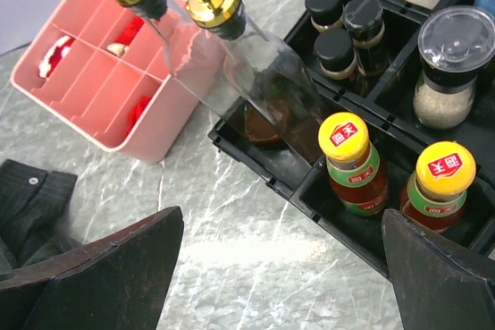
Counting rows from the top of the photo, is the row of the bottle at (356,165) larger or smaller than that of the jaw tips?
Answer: Smaller.
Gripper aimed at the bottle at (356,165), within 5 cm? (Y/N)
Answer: N.
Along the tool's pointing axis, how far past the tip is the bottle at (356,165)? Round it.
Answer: 3 in.
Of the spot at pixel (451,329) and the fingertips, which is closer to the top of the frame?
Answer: The fingertips.
